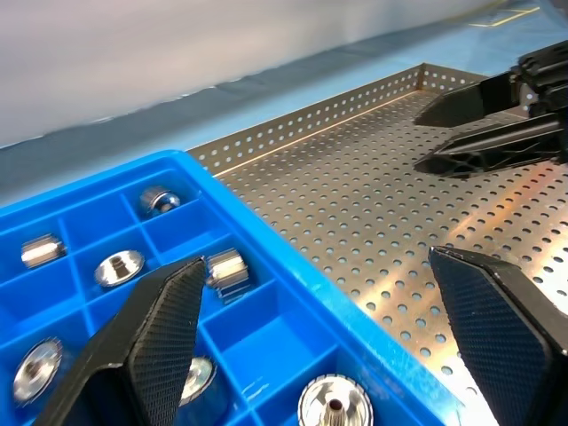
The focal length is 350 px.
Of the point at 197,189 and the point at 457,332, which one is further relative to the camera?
the point at 197,189

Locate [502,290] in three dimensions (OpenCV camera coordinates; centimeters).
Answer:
(4.6, 1.6, 7.3)

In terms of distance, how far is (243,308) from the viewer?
8.46 inches

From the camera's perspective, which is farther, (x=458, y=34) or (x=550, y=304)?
(x=458, y=34)

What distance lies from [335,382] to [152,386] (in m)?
0.127

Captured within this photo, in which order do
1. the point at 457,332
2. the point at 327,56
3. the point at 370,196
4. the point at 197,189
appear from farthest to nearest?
the point at 327,56, the point at 370,196, the point at 197,189, the point at 457,332

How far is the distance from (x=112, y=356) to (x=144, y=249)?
0.220 m

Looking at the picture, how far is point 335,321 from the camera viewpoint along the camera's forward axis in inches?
6.82

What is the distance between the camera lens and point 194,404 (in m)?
0.170

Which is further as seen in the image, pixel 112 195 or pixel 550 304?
pixel 112 195

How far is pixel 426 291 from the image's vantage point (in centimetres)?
26.7

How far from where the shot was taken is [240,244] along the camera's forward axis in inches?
9.74

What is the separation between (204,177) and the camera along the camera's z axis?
280 millimetres

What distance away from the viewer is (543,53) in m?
0.235

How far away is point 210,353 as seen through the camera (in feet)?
0.603

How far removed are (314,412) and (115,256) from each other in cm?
17.1

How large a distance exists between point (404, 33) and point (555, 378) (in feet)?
3.107

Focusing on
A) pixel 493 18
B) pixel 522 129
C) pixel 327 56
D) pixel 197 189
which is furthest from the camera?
pixel 493 18

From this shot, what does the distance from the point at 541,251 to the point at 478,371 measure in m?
0.266

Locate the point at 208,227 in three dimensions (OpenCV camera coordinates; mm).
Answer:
(-66, 10, 303)

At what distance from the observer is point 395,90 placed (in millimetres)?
540

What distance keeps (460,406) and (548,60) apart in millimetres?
225

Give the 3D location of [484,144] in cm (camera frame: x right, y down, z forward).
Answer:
(13.7, -4.9, 23.9)
